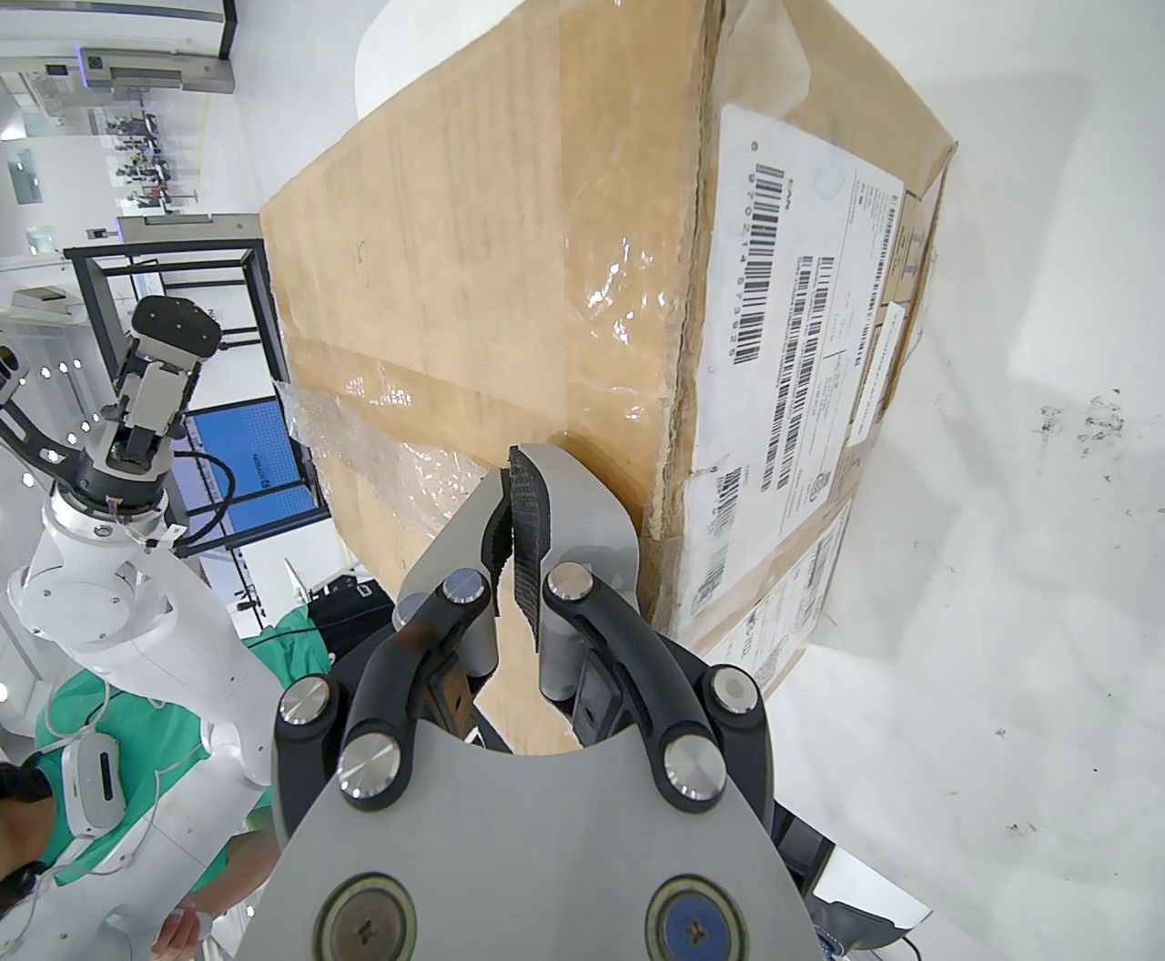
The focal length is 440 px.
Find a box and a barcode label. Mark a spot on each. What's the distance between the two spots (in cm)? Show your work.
Box: pixel (637, 235), depth: about 7.0 cm
Barcode label: pixel (766, 181), depth: about 6.8 cm
Gap across the image: about 2.3 cm
Depth gap = 7.0 - 6.8 = 0.2 cm
Straight-line distance = sqrt(gap across the image^2 + depth gap^2) = sqrt(2.3^2 + 0.2^2) = 2.3 cm
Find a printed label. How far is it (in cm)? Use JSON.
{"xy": [806, 218], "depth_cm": 8.0}
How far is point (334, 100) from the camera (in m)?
2.06
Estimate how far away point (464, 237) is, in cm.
10.6
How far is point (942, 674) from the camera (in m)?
0.19
